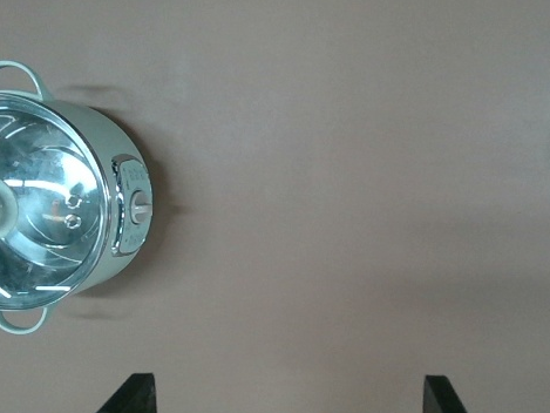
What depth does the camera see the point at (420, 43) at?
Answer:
~58.3 cm
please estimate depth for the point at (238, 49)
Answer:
~61.5 cm
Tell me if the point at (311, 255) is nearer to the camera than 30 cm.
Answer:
no
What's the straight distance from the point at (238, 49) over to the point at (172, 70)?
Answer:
~9.3 cm
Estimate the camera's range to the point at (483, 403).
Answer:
~61.5 cm
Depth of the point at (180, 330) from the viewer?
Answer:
~66.3 cm
